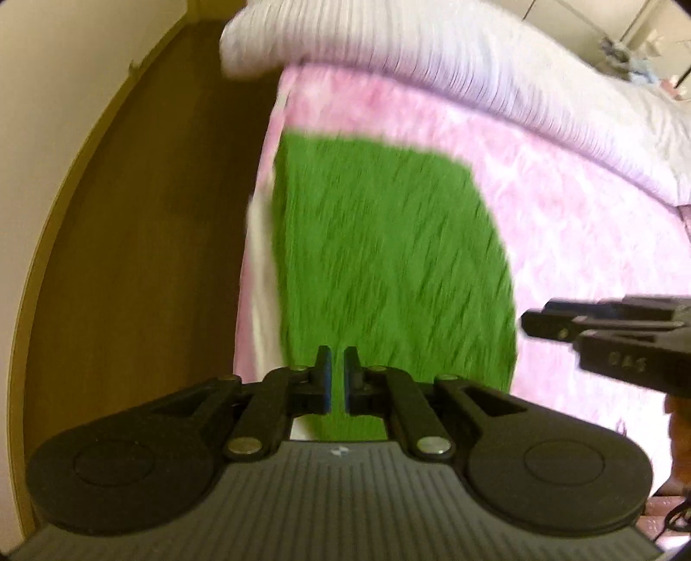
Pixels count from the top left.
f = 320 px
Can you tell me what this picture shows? A black gripper is held over a bed with a green cloth on a pink and white sheet, with bunched white bedding behind it, a brown floor to the left and part of another black device at the right.
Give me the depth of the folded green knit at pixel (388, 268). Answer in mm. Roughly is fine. 263
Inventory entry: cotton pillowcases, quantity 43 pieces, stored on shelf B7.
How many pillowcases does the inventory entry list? The entry lists 43 pillowcases.
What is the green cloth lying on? A pink and white bed sheet
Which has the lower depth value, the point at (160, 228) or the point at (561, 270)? point at (561, 270)
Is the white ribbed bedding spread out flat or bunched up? Bunched up
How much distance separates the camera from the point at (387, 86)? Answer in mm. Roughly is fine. 485
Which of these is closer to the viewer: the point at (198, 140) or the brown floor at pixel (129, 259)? brown floor at pixel (129, 259)
